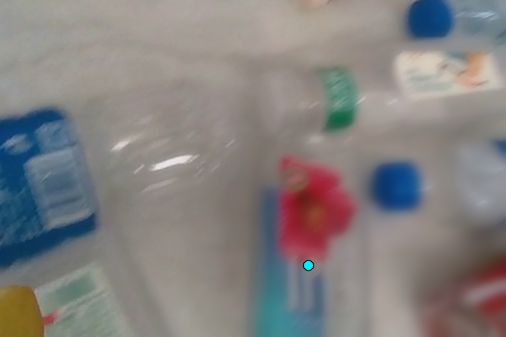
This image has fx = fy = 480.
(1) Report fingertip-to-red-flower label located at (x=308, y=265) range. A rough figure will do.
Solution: 13 cm
